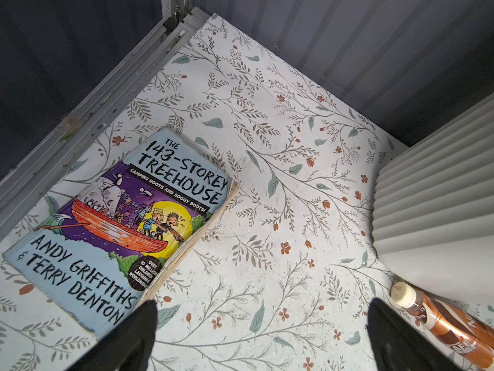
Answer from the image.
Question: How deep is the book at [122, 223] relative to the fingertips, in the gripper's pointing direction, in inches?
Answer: 5.1

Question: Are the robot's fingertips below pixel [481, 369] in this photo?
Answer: no

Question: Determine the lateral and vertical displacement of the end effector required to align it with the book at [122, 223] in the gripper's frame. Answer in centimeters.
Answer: left: 14.7, down: 4.5

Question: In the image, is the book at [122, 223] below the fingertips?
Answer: no

